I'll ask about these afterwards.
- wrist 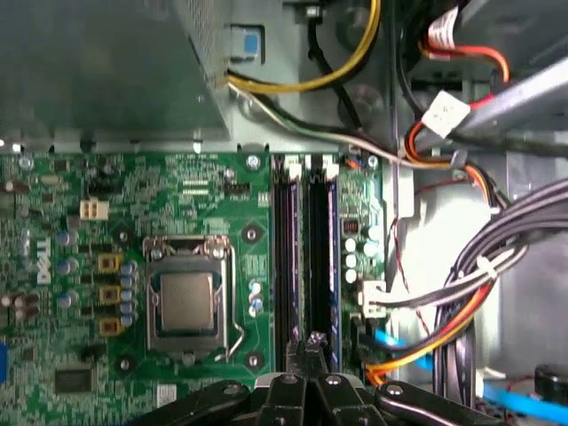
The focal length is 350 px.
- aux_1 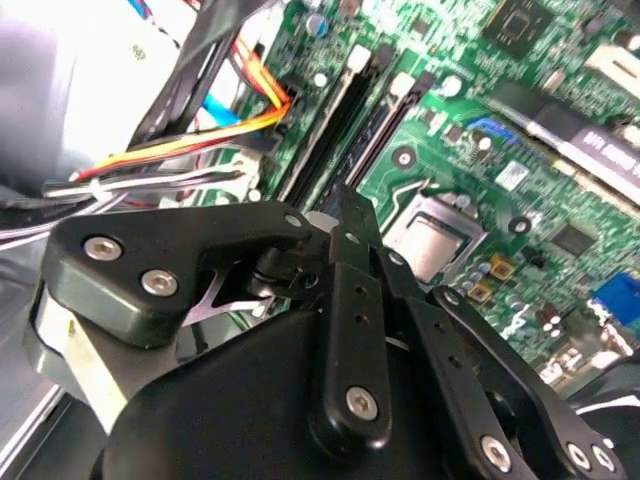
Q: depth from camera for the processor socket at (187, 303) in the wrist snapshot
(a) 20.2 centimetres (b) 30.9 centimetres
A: a
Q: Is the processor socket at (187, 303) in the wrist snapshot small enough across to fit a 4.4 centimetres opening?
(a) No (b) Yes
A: b
